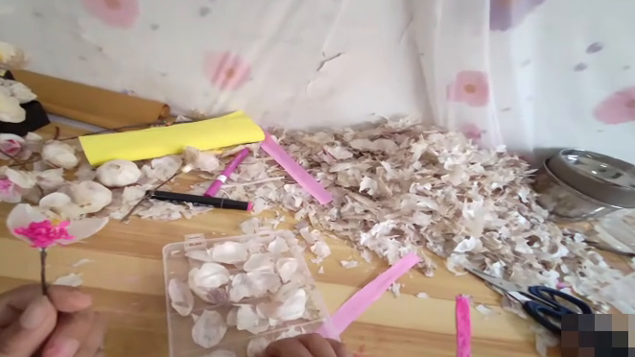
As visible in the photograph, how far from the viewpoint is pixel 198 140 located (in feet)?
1.48

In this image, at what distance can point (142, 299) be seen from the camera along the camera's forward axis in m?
0.27

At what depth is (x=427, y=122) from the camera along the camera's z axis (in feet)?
1.77

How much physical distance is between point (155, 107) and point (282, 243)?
14.45 inches

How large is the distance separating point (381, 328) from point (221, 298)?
0.17 metres

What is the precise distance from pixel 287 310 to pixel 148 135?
36.4cm

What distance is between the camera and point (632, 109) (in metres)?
0.53

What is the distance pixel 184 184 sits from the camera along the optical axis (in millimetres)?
405

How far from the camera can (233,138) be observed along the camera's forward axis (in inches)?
18.96

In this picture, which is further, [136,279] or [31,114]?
[31,114]

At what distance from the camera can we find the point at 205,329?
0.849 feet

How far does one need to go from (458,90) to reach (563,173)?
26.3 centimetres

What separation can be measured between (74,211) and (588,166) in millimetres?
814

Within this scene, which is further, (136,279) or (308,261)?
(308,261)

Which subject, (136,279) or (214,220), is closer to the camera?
(136,279)

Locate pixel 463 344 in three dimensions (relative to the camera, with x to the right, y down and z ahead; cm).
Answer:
(15.8, 24.2, 33.6)

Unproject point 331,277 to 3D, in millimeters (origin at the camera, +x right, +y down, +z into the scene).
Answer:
(15, 157, 353)

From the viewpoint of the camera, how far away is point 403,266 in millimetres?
390

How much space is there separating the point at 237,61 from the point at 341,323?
474 mm

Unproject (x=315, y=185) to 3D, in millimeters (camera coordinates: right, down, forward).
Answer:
(-5, 15, 443)

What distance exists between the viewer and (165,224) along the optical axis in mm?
345
